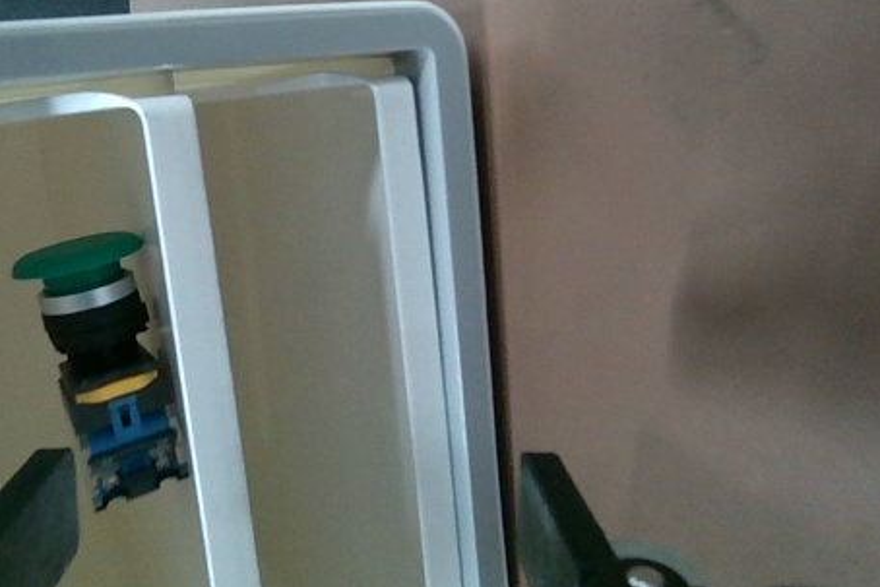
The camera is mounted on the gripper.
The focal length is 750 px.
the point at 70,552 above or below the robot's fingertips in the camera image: below
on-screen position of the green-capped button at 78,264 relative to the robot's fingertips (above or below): above
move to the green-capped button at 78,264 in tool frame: left by 3 inches, up by 2 inches, forward by 2 inches
